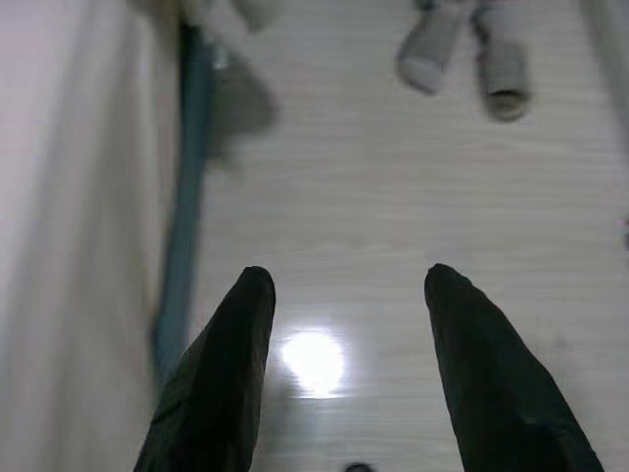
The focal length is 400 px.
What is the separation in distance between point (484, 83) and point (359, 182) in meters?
0.356

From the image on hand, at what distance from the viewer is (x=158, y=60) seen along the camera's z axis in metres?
0.401

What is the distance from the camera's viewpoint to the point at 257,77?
0.862 metres

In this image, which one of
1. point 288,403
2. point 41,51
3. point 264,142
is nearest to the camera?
point 41,51

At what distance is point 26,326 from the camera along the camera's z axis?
246mm

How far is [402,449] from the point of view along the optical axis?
62.0 centimetres

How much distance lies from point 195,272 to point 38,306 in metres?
0.453

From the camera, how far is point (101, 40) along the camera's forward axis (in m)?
0.321

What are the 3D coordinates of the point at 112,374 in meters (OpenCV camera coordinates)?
(-0.164, 0.113, 0.327)

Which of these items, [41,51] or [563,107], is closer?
[41,51]

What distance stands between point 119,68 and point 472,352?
364mm

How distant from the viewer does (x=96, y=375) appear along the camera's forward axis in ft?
0.998

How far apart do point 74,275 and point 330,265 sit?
0.488 metres

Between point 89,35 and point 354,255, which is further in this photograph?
point 354,255

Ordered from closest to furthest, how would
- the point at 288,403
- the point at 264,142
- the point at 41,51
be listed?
the point at 41,51 → the point at 288,403 → the point at 264,142

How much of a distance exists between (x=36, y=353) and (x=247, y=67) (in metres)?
0.757

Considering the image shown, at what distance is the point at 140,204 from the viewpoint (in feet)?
1.209

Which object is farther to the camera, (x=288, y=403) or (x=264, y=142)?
(x=264, y=142)

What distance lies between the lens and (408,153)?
2.722 feet

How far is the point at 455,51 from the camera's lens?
35.29 inches

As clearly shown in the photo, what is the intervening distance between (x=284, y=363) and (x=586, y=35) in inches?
38.70

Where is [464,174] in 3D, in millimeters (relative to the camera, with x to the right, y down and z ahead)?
(308, -126, 821)

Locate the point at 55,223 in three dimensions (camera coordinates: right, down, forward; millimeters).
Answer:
(-174, -9, 270)
